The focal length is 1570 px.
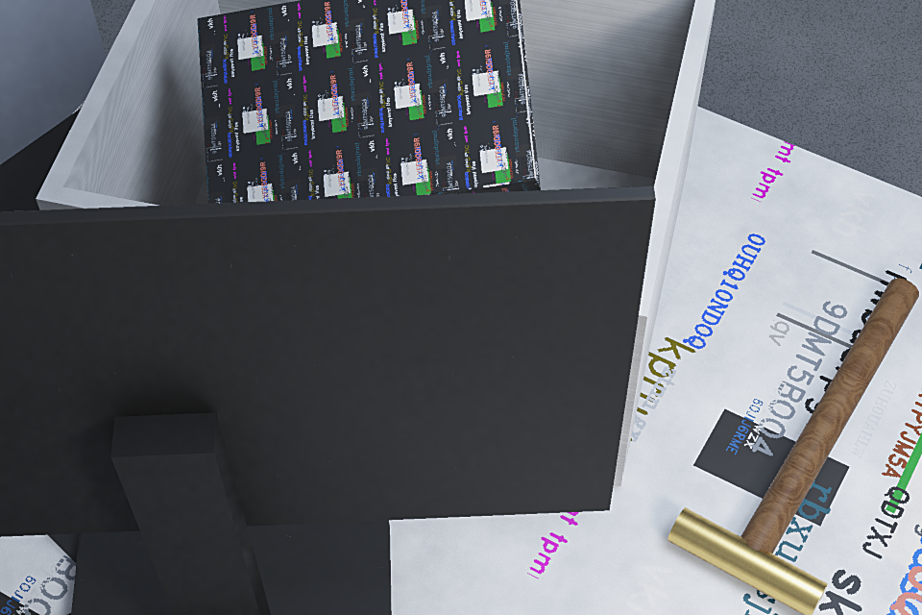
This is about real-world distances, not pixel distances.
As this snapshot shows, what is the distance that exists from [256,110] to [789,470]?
454mm

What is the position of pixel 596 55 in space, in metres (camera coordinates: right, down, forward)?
(0.104, -0.192, 1.198)

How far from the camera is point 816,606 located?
1089 mm

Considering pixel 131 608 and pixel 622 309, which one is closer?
pixel 622 309

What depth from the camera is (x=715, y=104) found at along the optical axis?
2.185 metres

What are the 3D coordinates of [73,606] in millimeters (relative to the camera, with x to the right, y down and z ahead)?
(-267, 206, 1082)

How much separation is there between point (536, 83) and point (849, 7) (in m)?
1.194

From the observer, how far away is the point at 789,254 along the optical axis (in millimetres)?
1261

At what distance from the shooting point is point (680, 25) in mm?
1152

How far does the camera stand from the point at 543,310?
2.589 ft

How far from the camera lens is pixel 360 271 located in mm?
755

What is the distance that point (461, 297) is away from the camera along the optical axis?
0.776 m

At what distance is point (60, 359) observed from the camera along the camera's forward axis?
0.807m

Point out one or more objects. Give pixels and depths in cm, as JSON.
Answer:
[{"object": "hammer", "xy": [799, 471], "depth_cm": 112.1}]

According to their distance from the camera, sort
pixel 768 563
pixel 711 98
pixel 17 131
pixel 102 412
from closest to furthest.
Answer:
pixel 102 412 < pixel 768 563 < pixel 17 131 < pixel 711 98

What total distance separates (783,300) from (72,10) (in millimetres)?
904

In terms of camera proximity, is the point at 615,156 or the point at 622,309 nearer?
the point at 622,309

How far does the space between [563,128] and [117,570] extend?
0.494 metres
